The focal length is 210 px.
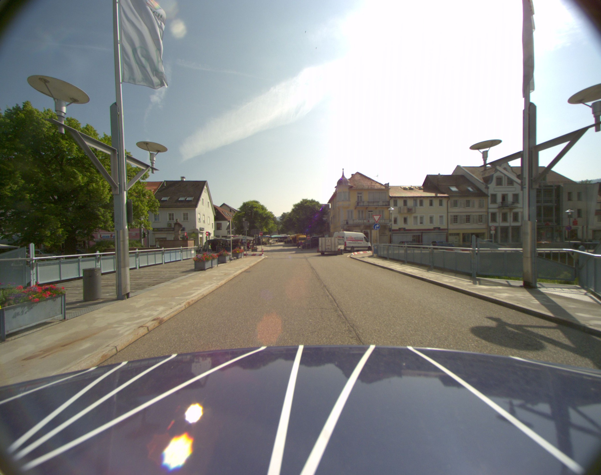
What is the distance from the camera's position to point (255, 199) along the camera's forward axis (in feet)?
144

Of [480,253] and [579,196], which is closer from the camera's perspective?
[480,253]

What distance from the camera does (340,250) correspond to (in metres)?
21.2

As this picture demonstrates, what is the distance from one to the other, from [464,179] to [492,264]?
4664cm

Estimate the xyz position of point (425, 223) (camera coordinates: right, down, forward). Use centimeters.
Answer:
(2231, -291, 3794)

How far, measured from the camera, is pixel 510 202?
39203 millimetres

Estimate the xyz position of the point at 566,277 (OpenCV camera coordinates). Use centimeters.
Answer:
(741, 105, 591)

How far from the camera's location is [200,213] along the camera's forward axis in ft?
120

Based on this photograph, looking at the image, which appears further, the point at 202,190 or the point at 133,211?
the point at 202,190

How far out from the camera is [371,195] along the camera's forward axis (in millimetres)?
37309

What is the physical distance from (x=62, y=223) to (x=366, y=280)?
23042mm

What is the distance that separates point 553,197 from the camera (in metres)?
40.1

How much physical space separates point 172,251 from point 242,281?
40.8ft

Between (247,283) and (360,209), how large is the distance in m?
31.9

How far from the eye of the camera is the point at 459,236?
3889 cm

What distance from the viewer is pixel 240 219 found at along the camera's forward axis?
40.1 m

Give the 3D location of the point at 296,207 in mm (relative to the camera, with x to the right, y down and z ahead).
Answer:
(-1177, -6926, 44500)

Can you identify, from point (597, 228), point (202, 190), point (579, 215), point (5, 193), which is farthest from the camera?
point (597, 228)

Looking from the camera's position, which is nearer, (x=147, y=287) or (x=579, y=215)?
(x=147, y=287)

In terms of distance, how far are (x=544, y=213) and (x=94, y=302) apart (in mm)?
64157

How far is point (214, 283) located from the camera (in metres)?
7.97

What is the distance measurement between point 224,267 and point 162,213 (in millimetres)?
29146

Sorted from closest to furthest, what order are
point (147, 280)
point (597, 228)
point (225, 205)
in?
point (147, 280)
point (597, 228)
point (225, 205)
